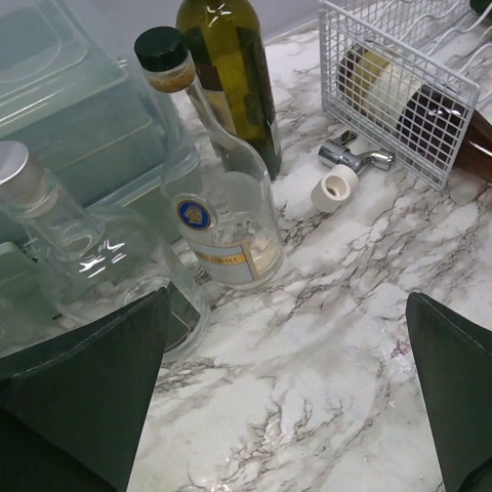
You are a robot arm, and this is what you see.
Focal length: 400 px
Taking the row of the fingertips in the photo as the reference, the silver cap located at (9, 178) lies above it.
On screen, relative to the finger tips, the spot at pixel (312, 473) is lower.
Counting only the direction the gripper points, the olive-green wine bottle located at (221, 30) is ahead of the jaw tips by 27.2 cm.
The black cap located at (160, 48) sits 16.6 cm from the gripper's fingertips.
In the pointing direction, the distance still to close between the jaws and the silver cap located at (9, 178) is 7.6 cm.
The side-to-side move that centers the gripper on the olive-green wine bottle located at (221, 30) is 6.3 cm to the left.
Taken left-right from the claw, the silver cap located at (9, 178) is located 14.3 cm to the left.
